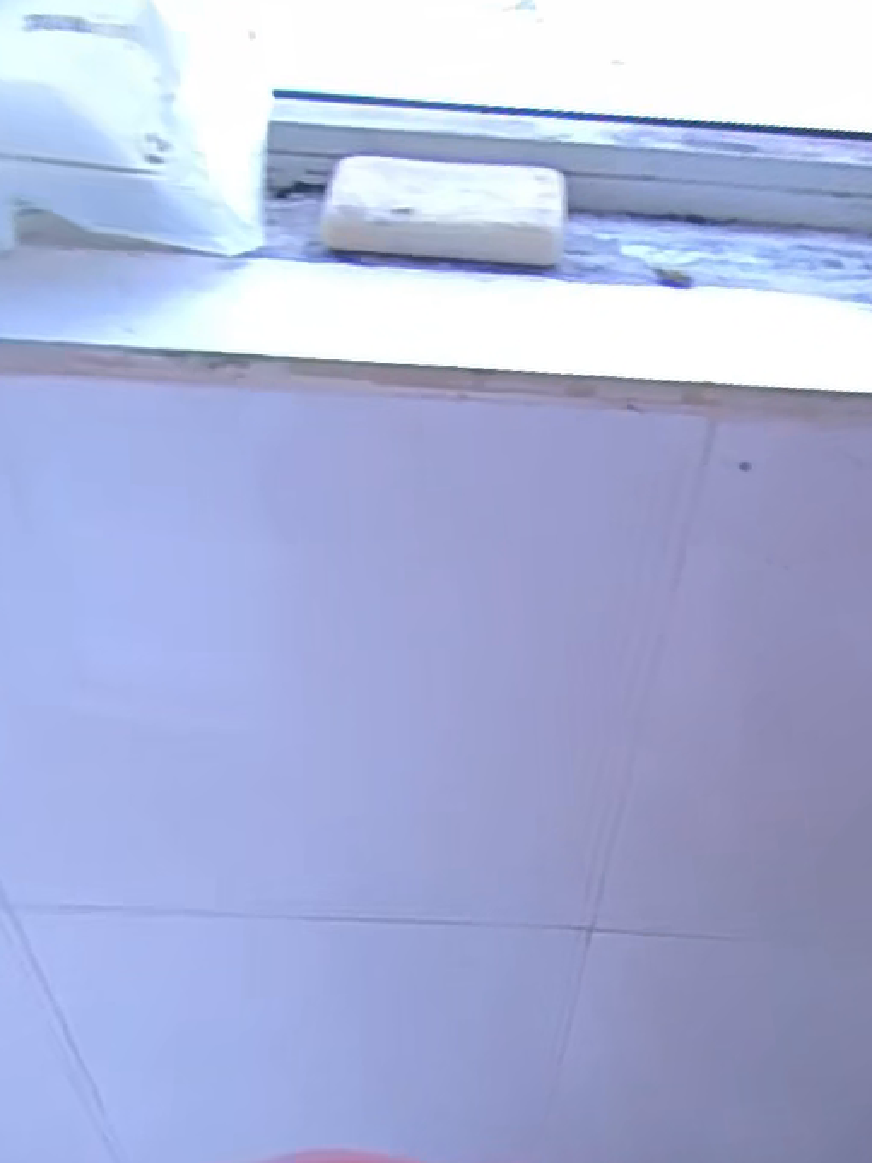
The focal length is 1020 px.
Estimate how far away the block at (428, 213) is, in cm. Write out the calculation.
Endpoints: (323, 201), (567, 221)
Real size ≈ 9.4 cm
Apparent size = sqrt((567 - 323)^2 + (221 - 201)^2) = 245 px
Depth = focal length * real size / apparent size = 1020 * 9.4 / 245 = 39.1 cm
